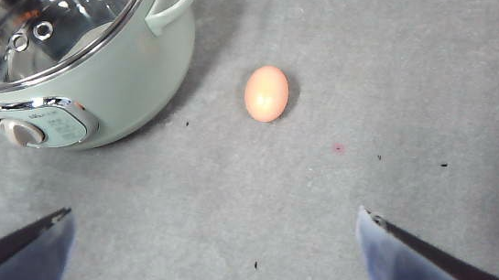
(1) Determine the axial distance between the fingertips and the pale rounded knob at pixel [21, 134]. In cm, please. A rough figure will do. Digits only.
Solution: 23
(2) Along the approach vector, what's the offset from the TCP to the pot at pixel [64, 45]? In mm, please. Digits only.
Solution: 369
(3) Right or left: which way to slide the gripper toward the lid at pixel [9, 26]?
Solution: left
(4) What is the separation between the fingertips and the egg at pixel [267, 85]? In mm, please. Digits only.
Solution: 275
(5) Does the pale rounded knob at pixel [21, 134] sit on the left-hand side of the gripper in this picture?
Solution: yes
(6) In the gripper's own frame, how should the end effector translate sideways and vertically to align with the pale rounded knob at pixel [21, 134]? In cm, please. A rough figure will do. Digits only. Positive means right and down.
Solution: [-18, 6]
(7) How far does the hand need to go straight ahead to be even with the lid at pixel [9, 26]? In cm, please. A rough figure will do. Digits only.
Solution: 33
